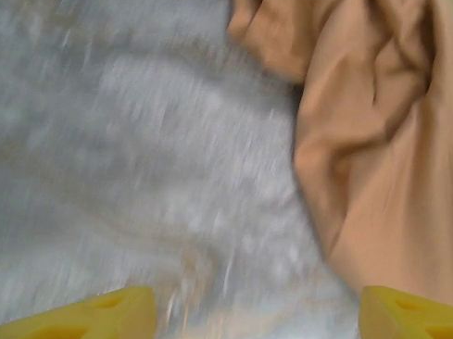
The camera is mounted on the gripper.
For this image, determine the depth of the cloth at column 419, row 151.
9.3 inches.
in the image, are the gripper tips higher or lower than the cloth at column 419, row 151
Lower.
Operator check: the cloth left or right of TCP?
Right.
